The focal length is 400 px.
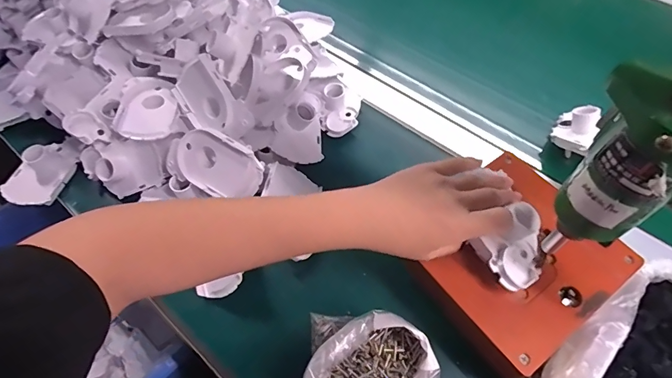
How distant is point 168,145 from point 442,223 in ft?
1.018

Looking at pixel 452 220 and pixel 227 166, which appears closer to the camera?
pixel 452 220

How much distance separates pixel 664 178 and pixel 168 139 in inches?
16.84

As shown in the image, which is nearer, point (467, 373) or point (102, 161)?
point (467, 373)

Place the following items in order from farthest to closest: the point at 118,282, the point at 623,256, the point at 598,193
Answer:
the point at 623,256
the point at 118,282
the point at 598,193

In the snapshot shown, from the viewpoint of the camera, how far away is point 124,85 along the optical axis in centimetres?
47.4

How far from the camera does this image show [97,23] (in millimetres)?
497

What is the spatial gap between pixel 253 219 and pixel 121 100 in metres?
0.266

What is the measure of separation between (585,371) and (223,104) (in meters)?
0.409

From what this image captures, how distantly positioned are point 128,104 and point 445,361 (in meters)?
0.433

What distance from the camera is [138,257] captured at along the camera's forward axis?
282 millimetres

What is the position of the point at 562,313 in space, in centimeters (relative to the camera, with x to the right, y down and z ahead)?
(18.2, 10.0, 32.4)

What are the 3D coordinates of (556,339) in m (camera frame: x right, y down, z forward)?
(0.173, 0.118, 0.316)

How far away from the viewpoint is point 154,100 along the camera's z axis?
47.1 cm

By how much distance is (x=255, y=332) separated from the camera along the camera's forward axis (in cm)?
40.2

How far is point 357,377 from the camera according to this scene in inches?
13.12

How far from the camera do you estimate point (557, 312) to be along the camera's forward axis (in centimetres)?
32.5

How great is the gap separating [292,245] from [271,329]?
0.132 m

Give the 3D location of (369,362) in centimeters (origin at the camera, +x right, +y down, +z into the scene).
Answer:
(2.8, 14.5, 33.9)

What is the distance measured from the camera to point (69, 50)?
0.508m

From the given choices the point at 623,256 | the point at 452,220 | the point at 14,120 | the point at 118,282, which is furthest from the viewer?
the point at 14,120

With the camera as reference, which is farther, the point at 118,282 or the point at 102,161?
the point at 102,161

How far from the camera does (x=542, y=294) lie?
13.12 inches
